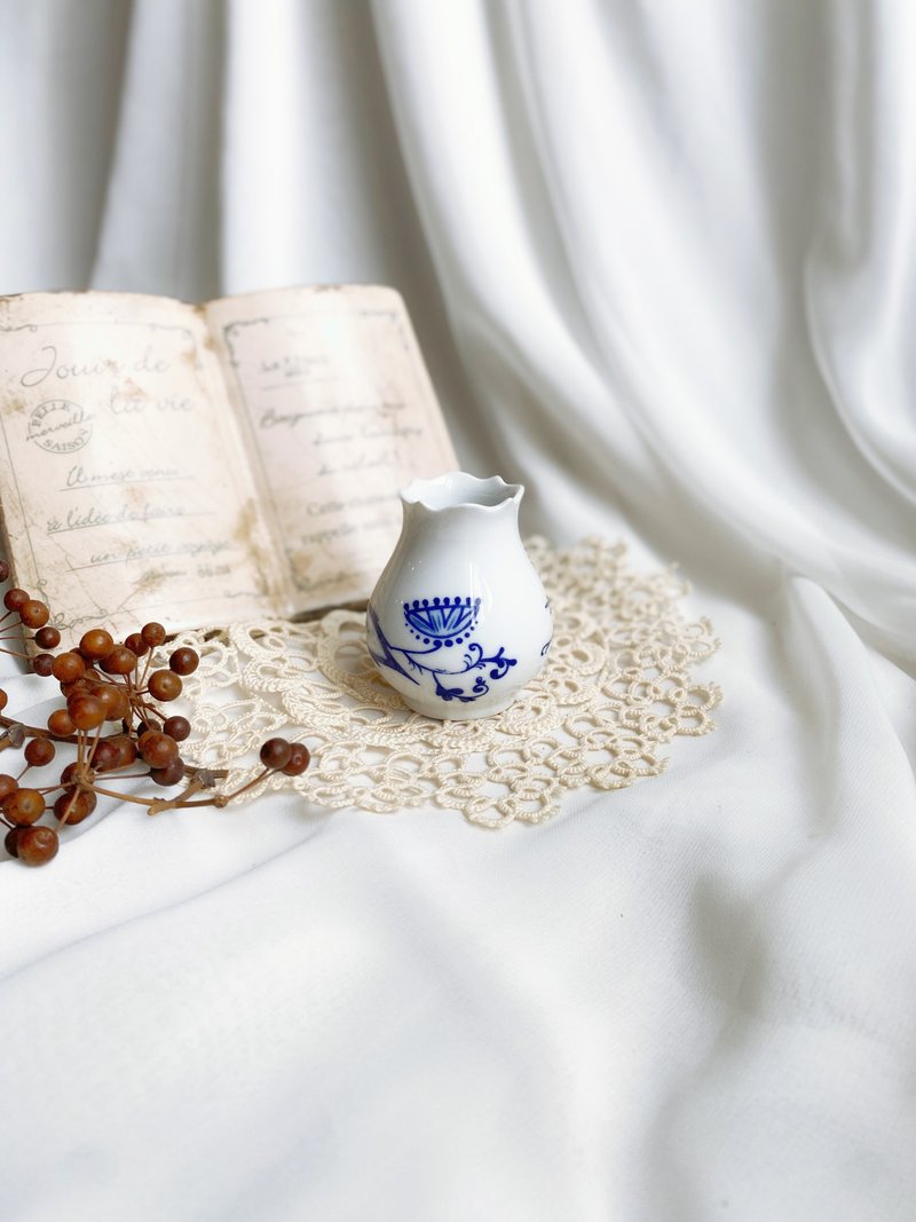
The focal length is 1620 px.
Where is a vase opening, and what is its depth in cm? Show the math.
Position in the image: (460, 491)
Edges: (401, 493), (523, 491)
Size in pixels = sqrt((523 - 401)^2 + (493 - 491)^2) = 122 px
Actual size: about 3.5 cm
Depth = focal length * actual size / size in pixels = 1620 * 3.5 / 122 = 46.5 cm
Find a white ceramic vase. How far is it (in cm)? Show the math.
Position in the image: (459, 601)
Edges: (457, 718), (462, 472)
Size in pixels = sqrt((462 - 457)^2 + (718 - 472)^2) = 246 px
Actual size: about 6.8 cm
Depth = focal length * actual size / size in pixels = 1620 * 6.8 / 246 = 44.8 cm
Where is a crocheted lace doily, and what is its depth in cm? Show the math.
Position in the image: (479, 759)
Edges: (197, 730), (717, 686)
Size in pixels = sqrt((717 - 197)^2 + (730 - 686)^2) = 522 px
Actual size: about 14.9 cm
Depth = focal length * actual size / size in pixels = 1620 * 14.9 / 522 = 46.2 cm
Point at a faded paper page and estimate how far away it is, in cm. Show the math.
Position in the image: (331, 425)
Edges: (312, 289), (355, 599)
Size in pixels = sqrt((355 - 312)^2 + (599 - 289)^2) = 313 px
Actual size: about 10.3 cm
Depth = focal length * actual size / size in pixels = 1620 * 10.3 / 313 = 53.3 cm
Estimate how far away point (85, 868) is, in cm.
40.1
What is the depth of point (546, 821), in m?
0.418
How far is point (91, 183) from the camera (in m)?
0.614
